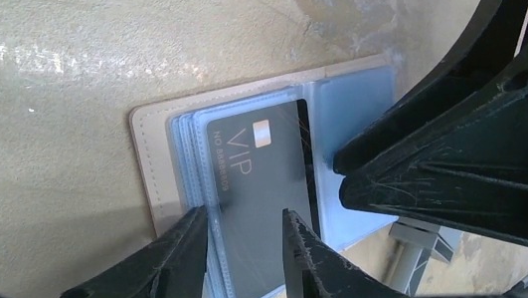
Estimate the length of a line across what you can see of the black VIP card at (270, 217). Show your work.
Actual size ≈ 8.6 cm
Endpoints: (255, 110), (280, 284)
Size in the image = √((280 − 255)² + (284 − 110)²) = 176 px
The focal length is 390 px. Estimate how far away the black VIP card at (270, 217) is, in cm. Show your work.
Distance = focal length × actual size / size in the image = 390 × 8.6 / 176 = 19.1 cm
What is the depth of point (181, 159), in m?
0.156
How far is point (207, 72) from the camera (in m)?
0.159
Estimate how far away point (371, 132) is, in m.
0.188
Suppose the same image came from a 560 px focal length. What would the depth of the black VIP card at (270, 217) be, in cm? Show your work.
Distance = focal length × actual size / size in the image = 560 × 8.6 / 176 = 27.4 cm
